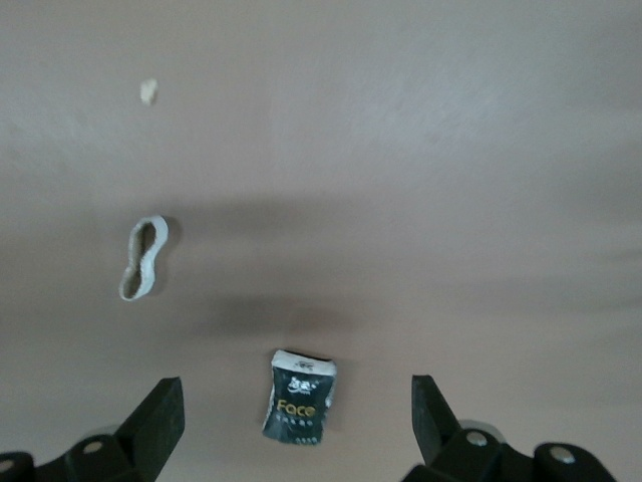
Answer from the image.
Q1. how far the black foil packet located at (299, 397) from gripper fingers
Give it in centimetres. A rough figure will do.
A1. 17cm

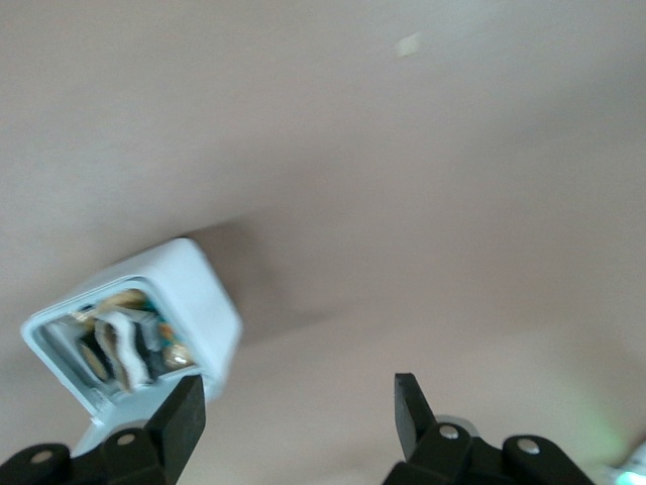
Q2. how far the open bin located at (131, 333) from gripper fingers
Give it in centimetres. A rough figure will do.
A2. 28cm

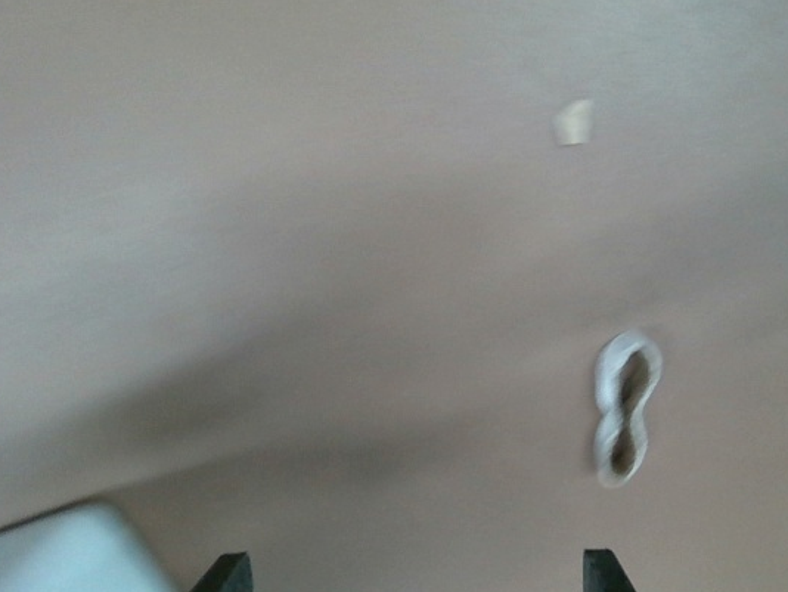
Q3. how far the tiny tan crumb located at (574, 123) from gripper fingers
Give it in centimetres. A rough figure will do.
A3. 18cm

